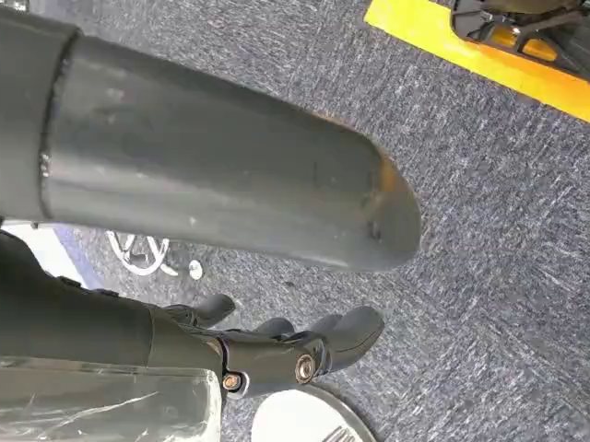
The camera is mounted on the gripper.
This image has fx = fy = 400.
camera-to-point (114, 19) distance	109.7 centimeters
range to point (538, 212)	53.3 centimeters
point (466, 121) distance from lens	57.4 centimeters
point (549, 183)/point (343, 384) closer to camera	point (549, 183)
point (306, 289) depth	79.0 centimeters
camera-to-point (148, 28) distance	100.7 centimeters
